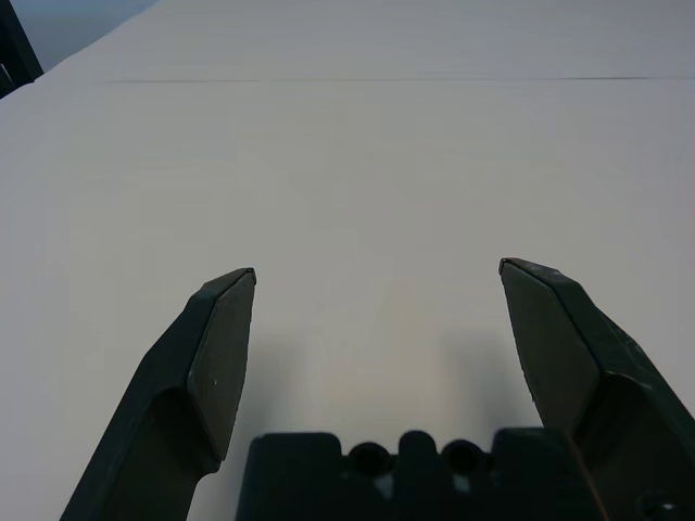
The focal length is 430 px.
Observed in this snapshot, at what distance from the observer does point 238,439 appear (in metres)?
0.140

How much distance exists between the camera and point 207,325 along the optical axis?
0.088 meters

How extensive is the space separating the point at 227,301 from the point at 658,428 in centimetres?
8.5

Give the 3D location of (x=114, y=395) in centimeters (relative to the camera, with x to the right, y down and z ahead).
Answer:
(-8.2, 4.7, 15.0)

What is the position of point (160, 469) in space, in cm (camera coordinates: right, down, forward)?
(-3.2, 3.5, 7.2)

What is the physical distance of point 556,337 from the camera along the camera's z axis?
8.9cm

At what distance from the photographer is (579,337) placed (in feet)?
0.264

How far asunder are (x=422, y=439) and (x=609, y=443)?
0.038 meters

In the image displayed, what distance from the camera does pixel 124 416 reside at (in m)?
0.069

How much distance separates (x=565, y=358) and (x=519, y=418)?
71 millimetres

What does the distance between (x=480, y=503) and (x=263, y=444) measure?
1.25 inches

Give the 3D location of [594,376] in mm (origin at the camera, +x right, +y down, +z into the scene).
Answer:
(43, 20, 74)

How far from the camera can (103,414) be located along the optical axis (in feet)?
0.475

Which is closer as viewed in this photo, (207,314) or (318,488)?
(318,488)

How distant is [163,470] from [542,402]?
3.10 inches

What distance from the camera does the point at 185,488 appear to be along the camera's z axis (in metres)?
0.081

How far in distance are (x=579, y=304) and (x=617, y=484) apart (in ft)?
0.109

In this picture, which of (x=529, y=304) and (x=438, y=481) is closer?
(x=438, y=481)

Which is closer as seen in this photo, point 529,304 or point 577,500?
point 577,500

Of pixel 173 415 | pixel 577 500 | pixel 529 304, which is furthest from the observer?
pixel 529 304

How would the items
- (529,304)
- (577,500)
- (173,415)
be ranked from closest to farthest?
(577,500) → (173,415) → (529,304)

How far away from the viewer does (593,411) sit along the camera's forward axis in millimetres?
77

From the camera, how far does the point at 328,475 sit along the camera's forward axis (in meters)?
0.059
